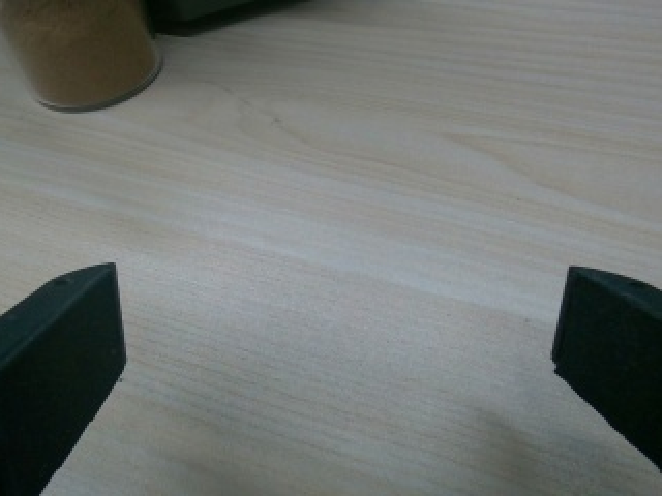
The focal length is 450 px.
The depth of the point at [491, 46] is 29cm.
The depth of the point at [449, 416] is 15cm.
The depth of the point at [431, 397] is 15cm.
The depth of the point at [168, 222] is 20cm.
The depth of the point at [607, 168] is 22cm.
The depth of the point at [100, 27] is 23cm.
